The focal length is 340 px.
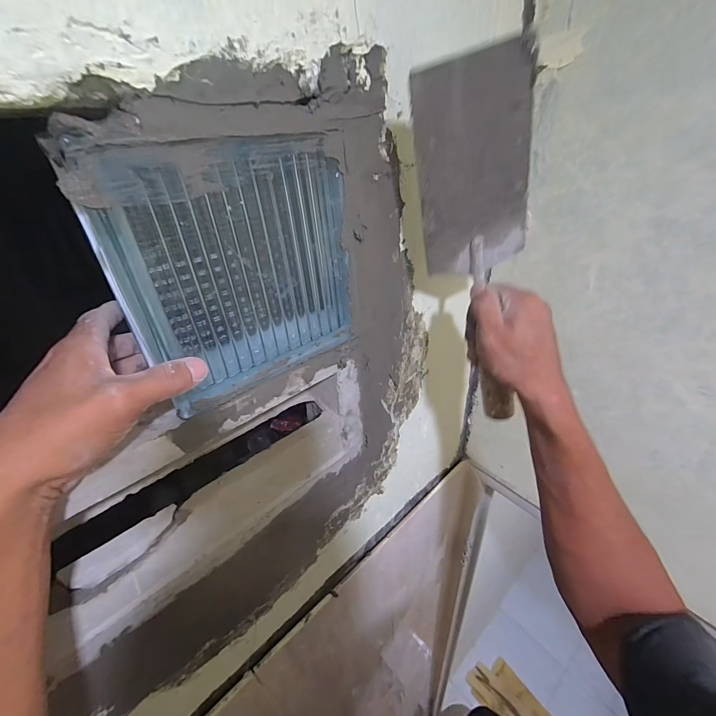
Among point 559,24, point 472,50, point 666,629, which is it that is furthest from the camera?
point 559,24

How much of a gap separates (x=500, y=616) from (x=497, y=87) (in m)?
2.50

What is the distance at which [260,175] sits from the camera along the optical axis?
240 millimetres

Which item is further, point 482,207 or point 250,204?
point 482,207

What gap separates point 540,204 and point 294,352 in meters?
0.34

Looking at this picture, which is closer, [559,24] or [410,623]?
[559,24]

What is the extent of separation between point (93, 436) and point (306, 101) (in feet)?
0.85

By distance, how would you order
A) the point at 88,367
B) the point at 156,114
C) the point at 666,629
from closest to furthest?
the point at 156,114 < the point at 88,367 < the point at 666,629

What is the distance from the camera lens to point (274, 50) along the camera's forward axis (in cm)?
21.5

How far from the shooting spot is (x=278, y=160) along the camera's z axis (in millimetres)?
242

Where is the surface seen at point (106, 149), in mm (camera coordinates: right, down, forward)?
(-135, -112, 182)

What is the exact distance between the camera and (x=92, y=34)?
16.2 centimetres

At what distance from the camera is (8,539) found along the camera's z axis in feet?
0.58

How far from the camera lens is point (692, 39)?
27.5cm

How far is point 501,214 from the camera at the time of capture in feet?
1.03

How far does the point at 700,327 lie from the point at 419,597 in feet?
2.69

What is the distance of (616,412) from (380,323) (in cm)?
33.2

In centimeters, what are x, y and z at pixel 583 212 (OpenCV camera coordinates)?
(24.9, -16.1, 37.7)

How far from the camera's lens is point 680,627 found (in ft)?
0.90

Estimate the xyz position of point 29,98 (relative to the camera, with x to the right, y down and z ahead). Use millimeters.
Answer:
(-153, -121, 158)

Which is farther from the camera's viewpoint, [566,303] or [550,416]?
[566,303]

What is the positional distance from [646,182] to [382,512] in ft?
1.76

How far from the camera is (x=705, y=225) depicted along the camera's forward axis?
0.32 m
